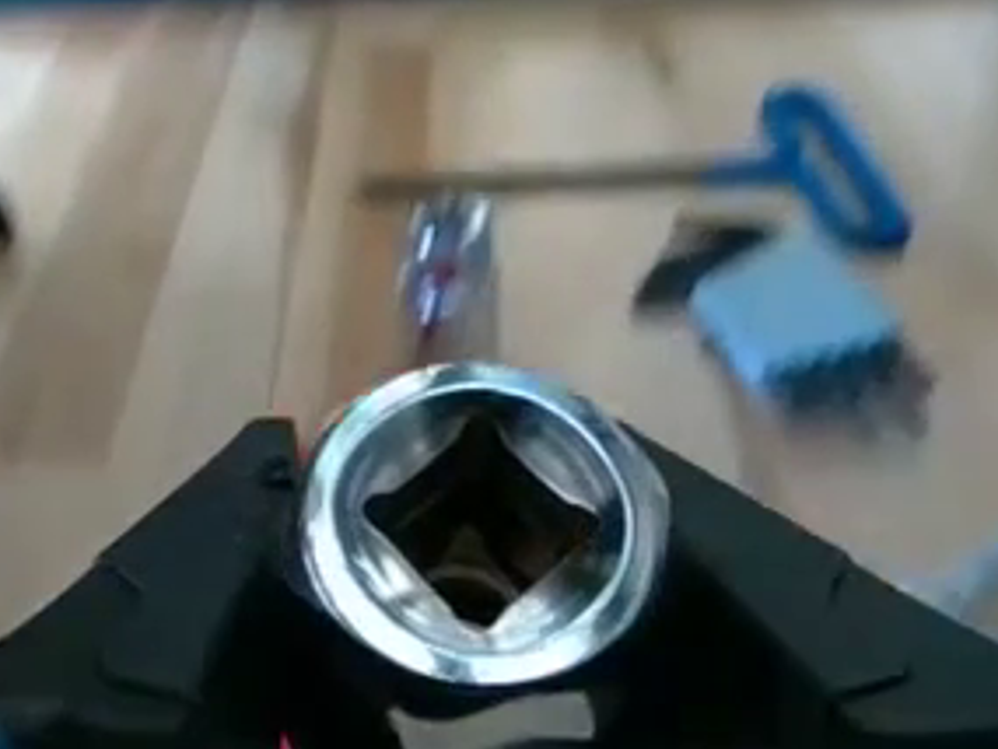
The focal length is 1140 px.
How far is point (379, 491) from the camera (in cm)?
8.8
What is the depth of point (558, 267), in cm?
36.7
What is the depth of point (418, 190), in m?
0.41
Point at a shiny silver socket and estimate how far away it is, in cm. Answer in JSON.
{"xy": [488, 498], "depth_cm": 9.2}
